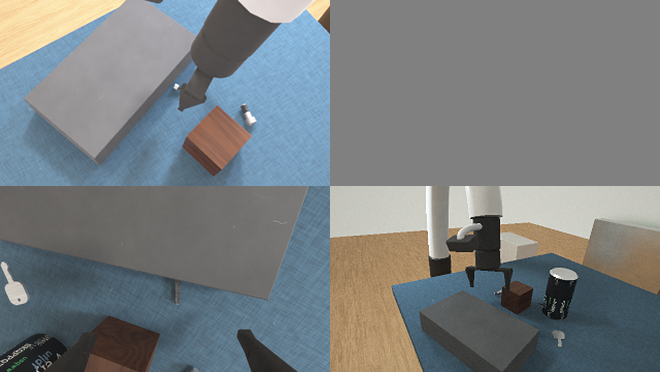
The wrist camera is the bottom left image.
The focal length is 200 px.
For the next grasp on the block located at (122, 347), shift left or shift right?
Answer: Left, judging by the image.
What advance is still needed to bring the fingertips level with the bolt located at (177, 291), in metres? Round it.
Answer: About 0.06 metres, forward only.
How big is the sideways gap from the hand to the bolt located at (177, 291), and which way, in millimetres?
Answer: Roughly 11 millimetres to the right.
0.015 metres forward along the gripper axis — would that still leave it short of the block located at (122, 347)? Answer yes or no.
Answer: yes
